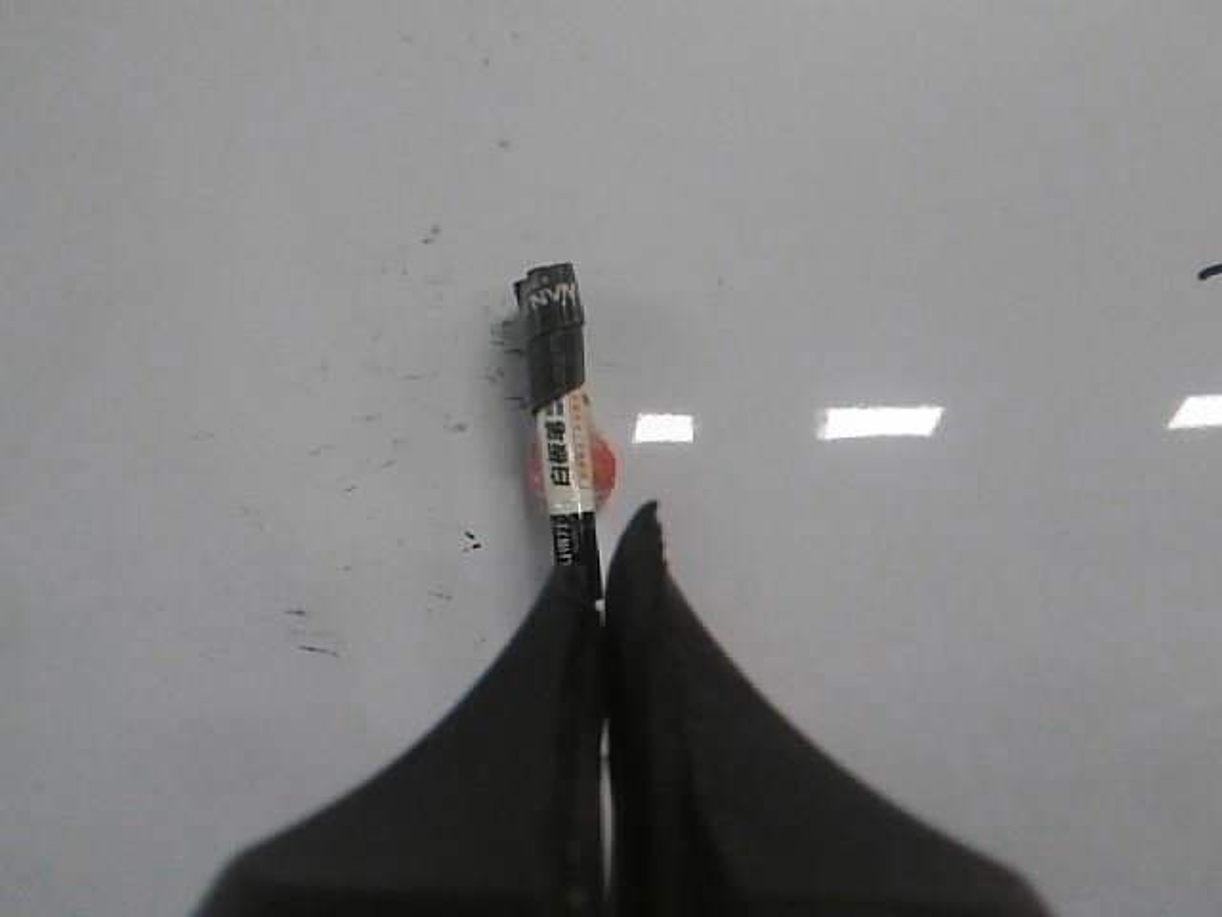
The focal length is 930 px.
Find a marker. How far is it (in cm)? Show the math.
Position in the image: (548, 300)
Opposite edges: (536, 437), (591, 429)
Size in pixels = √((591 - 536)² + (437 - 429)²) = 56 px
Actual size ≈ 1.8 cm
Distance = focal length × actual size / size in pixels = 930 × 1.8 / 56 = 29.9 cm
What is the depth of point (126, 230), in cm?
33.0
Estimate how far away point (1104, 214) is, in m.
0.34
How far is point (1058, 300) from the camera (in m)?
0.34
